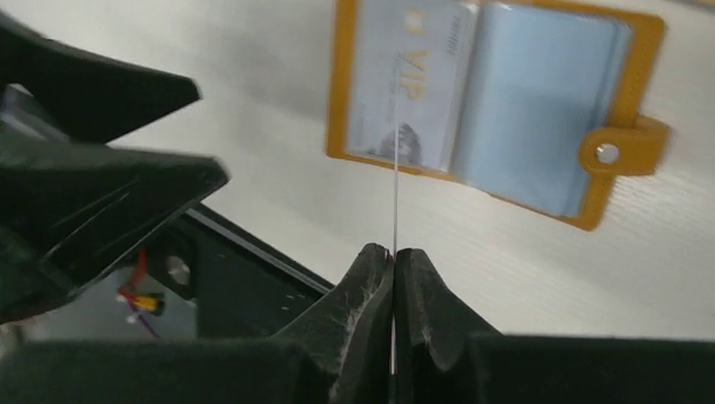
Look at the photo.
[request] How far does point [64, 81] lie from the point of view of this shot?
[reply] approx. 27.9cm
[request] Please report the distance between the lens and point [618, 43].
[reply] approx. 20.1cm
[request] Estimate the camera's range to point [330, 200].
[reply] approx. 34.9cm
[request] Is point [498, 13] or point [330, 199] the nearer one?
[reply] point [498, 13]
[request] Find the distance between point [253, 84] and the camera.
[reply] approx. 35.9cm
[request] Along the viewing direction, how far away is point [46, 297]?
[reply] approx. 21.4cm
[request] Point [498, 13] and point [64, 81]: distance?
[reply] approx. 23.0cm
